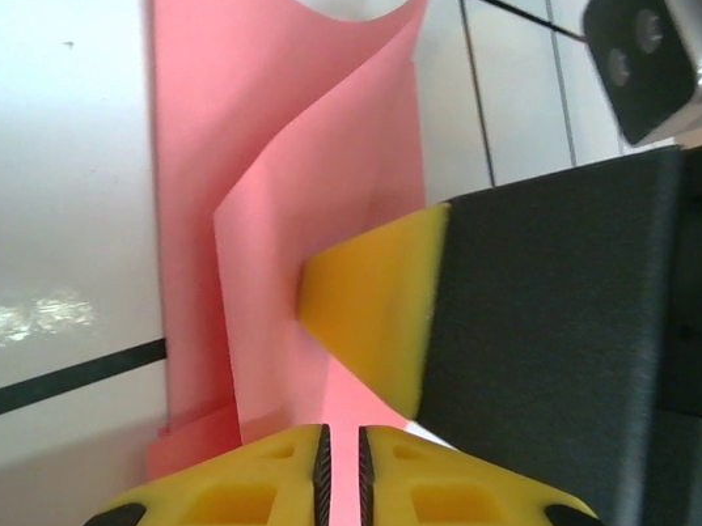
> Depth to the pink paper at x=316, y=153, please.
That's 13.1 cm.
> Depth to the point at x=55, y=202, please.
That's 8.6 cm.
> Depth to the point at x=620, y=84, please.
That's 13.4 cm.
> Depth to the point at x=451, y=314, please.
That's 8.4 cm.
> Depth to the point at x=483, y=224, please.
That's 8.4 cm.
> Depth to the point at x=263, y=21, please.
That's 12.4 cm.
